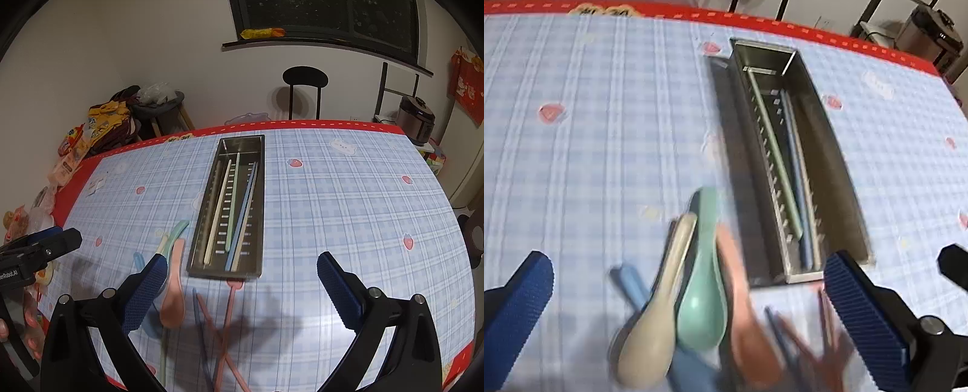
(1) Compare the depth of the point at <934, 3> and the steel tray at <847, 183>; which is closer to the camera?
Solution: The steel tray at <847, 183>
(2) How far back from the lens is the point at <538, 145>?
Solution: ~0.287 m
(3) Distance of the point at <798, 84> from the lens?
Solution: ~0.409 m
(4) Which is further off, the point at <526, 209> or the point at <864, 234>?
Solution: The point at <864, 234>
